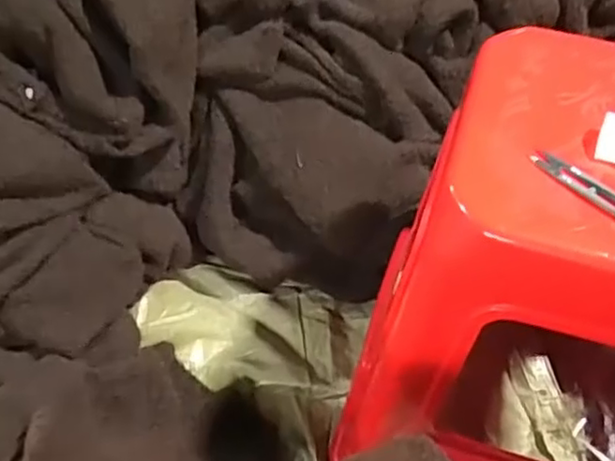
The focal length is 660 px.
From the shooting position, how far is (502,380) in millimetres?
962

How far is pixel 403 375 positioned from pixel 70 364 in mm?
505

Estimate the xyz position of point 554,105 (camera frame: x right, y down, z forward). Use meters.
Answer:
(0.235, -0.119, 0.619)

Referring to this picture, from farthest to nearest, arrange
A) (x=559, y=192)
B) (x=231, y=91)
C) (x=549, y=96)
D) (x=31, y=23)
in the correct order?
1. (x=231, y=91)
2. (x=31, y=23)
3. (x=549, y=96)
4. (x=559, y=192)

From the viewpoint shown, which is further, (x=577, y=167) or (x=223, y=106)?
(x=223, y=106)

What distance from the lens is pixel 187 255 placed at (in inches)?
41.29

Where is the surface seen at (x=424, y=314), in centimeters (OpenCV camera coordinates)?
(11.0, 7.9, 61.6)

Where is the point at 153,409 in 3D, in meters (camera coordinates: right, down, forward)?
(-0.211, 0.246, 0.920)

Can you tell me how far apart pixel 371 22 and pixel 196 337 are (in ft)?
1.75

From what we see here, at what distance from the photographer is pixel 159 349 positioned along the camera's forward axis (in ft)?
3.30

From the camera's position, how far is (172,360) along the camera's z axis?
99.5 centimetres

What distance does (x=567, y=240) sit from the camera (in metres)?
0.52

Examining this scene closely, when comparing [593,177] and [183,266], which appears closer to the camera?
[593,177]

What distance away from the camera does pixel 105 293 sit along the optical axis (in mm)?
970

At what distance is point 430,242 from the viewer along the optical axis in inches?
22.59

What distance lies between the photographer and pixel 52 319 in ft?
3.11

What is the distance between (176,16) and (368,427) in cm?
62.2

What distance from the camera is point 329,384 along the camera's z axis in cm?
96.3

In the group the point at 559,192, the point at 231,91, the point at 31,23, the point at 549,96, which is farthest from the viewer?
the point at 231,91

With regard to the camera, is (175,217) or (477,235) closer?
(477,235)

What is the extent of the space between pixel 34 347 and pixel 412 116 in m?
0.64

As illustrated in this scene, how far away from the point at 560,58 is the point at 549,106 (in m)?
0.07

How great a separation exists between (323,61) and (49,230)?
1.501 feet
